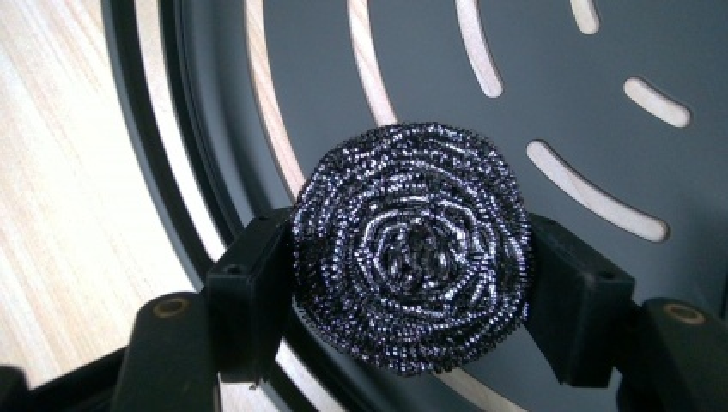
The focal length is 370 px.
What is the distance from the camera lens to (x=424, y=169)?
6.9 centimetres

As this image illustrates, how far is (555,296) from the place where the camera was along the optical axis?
0.234 ft

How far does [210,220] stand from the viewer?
14.4cm

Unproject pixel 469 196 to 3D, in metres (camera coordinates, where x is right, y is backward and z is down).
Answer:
(0.019, -0.068, -0.002)

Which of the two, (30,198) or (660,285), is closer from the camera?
(660,285)

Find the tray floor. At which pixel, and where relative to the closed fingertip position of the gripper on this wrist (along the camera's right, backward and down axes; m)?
(531, 78), offset (0.053, -0.023, -0.053)

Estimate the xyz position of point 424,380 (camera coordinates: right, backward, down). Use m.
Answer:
(0.023, -0.137, 0.064)

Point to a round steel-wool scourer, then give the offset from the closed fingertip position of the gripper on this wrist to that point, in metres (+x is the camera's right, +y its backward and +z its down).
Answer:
(411,246), offset (0.000, 0.046, 0.001)

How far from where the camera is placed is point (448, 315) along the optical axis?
6.6cm

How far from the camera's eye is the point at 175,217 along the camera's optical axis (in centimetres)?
14.3

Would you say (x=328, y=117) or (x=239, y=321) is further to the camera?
(x=328, y=117)

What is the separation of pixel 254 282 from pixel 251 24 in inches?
4.66

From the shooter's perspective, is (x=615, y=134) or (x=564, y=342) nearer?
(x=564, y=342)

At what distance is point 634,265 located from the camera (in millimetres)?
131

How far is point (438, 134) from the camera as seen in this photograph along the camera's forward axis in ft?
0.232

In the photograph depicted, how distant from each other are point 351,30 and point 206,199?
0.280ft

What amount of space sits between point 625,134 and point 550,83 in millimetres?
32

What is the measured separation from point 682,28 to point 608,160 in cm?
5.3

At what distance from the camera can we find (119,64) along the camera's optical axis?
0.477ft
